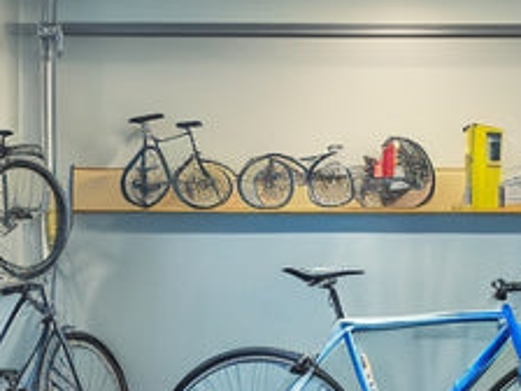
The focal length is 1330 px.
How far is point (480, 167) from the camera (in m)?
5.48
